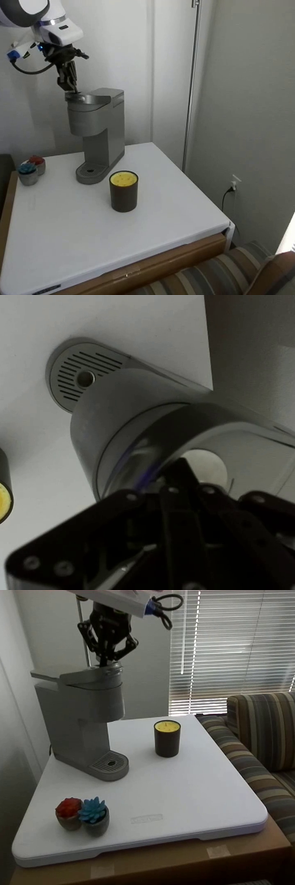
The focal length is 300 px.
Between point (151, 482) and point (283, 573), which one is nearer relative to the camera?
point (283, 573)

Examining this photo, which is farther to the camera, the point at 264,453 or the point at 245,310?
the point at 245,310

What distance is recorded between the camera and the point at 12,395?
1.345ft

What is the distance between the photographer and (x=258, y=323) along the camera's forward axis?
26.01 inches

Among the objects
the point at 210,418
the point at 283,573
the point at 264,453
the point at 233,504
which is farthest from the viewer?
the point at 264,453

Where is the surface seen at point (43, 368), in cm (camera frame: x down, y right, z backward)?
(-10.5, -14.6, -41.2)

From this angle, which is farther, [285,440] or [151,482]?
[285,440]

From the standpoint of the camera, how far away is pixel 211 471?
0.654ft

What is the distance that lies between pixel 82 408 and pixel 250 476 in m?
0.136

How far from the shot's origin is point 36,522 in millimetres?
522

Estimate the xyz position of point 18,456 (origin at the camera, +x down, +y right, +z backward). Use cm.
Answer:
(2.1, -20.0, -45.3)

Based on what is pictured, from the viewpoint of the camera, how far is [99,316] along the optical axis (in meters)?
0.412

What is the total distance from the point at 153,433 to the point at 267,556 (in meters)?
0.097

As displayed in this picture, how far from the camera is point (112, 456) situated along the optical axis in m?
0.180

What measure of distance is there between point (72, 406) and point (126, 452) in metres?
0.273

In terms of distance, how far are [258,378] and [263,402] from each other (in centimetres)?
6.0

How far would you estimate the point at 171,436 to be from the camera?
6.46 inches

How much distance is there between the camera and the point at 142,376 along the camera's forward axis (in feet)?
0.811

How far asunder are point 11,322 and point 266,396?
0.576m

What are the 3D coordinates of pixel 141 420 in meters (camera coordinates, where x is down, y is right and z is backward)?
(-0.014, -0.004, -0.184)

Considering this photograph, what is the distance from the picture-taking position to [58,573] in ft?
0.275

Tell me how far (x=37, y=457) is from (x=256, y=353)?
20.78 inches

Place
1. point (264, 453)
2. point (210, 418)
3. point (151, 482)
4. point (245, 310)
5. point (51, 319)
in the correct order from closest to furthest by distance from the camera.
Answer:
point (151, 482), point (210, 418), point (264, 453), point (51, 319), point (245, 310)
